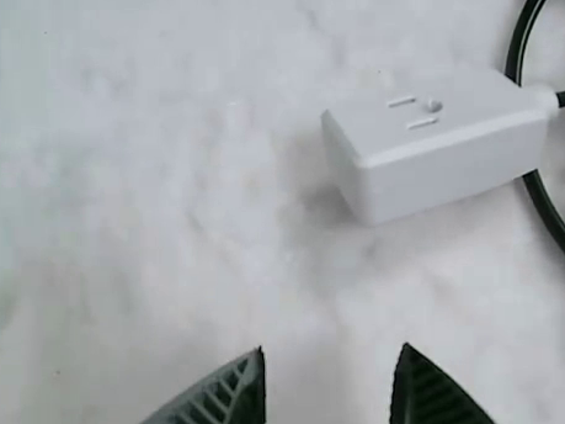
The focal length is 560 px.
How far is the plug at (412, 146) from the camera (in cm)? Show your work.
True size ≈ 5.2 cm
Edge pixels: (332, 171), (556, 103)
Apparent size = √((556 - 332)² + (171 - 103)²) = 234 px
Depth = focal length × true size / apparent size = 560 × 5.2 / 234 = 12.4 cm
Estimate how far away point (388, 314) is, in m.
0.136
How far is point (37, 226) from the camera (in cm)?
16.2
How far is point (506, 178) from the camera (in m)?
0.126
